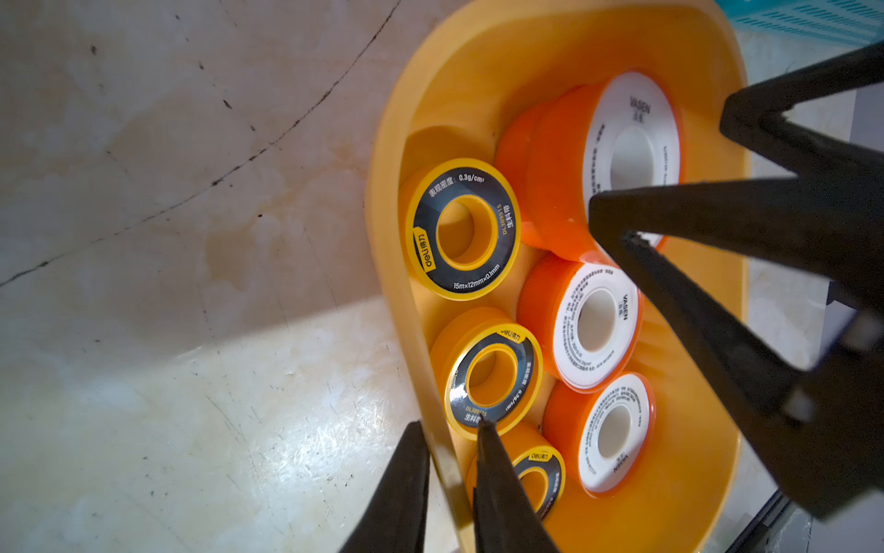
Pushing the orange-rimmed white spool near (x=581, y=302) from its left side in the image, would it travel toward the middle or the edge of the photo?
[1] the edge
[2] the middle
1

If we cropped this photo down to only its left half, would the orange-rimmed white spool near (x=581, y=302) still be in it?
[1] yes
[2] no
2

